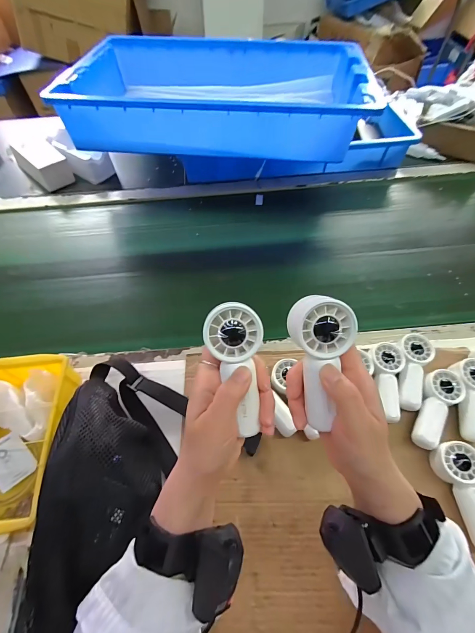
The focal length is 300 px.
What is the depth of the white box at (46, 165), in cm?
75.3
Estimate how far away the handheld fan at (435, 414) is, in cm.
40.2
